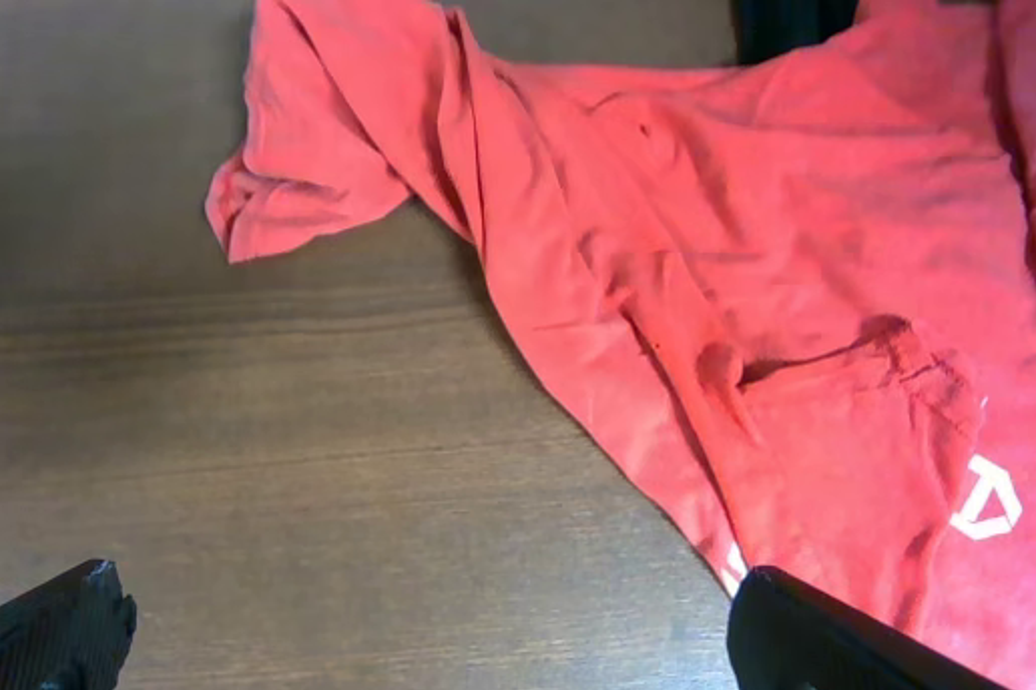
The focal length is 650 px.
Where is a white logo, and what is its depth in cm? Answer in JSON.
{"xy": [990, 494], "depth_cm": 31.7}
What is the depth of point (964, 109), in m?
0.40
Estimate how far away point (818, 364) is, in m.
0.34
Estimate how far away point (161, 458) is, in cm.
35.0
